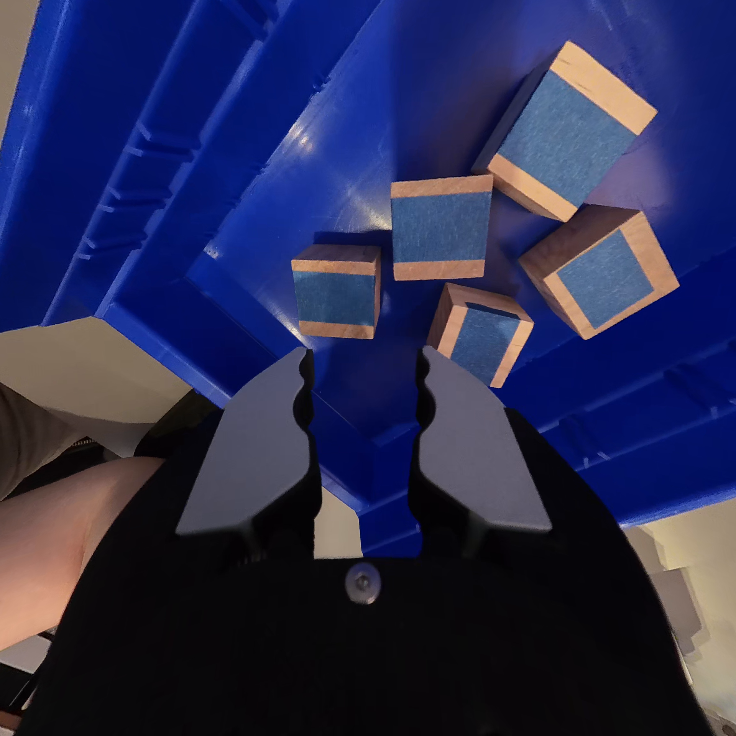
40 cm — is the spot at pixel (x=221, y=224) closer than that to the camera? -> yes
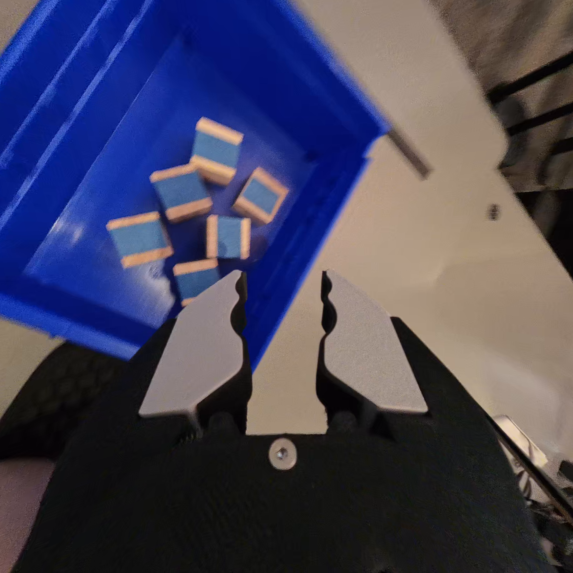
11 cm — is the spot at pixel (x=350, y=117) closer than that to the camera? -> no
